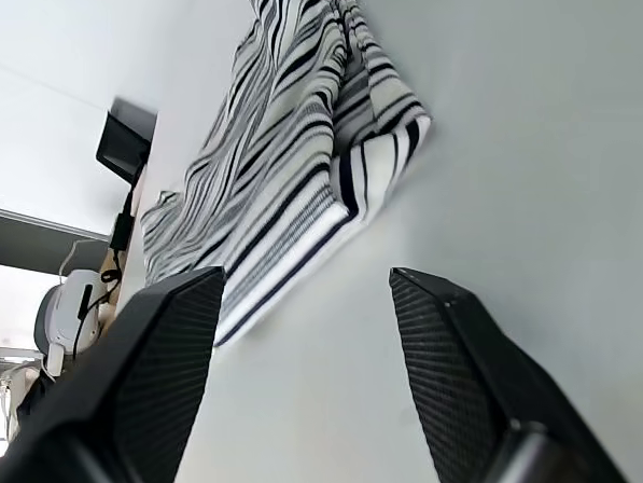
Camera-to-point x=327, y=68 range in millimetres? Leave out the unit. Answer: 180
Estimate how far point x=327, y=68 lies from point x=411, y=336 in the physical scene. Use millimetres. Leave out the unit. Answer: 152
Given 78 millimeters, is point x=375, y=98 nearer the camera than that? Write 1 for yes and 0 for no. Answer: 0
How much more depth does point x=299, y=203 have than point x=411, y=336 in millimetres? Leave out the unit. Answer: 55
